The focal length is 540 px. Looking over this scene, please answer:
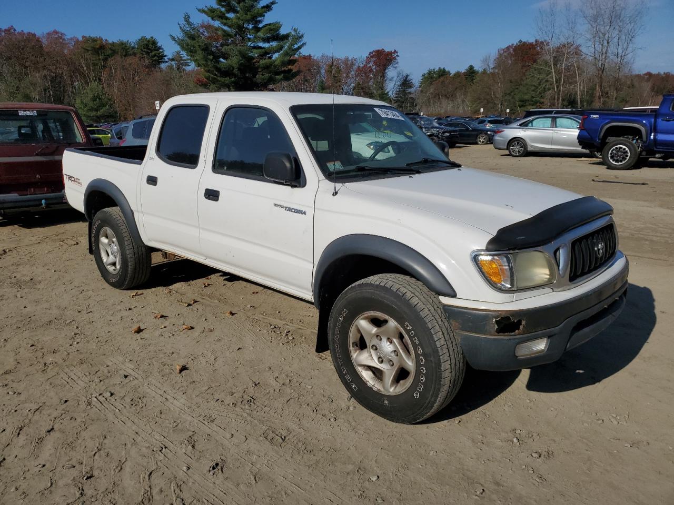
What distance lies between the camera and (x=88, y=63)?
73.8m

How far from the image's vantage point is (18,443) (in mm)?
3055

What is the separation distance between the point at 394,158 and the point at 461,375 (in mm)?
1801

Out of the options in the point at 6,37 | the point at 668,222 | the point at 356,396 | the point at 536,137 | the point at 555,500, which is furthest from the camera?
the point at 6,37

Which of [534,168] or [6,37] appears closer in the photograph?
[534,168]

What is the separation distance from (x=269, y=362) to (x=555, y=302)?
83.0 inches

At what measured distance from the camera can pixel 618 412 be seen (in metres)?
3.29

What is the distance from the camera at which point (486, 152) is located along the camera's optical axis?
22.5 meters

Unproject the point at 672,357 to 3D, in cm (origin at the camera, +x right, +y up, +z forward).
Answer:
(246, -77, 394)

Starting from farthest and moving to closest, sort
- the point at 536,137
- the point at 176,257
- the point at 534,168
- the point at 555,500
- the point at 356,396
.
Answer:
the point at 536,137
the point at 534,168
the point at 176,257
the point at 356,396
the point at 555,500

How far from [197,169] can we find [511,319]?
2.81 metres

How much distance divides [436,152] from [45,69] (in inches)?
3145

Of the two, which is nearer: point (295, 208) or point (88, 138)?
point (295, 208)

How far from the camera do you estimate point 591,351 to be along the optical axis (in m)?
4.06

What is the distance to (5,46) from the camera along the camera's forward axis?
238 ft

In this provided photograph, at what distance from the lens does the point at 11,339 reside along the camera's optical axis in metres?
4.45

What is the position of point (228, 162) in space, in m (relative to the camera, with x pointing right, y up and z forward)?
(-0.84, 0.70, 4.20)

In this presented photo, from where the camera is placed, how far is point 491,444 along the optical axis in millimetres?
3029

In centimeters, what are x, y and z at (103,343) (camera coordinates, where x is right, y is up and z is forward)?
(-190, -74, 438)

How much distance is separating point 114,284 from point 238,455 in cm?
320

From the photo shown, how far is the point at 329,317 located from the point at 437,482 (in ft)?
3.90

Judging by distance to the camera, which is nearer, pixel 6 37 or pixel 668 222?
pixel 668 222

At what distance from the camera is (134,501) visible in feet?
8.59
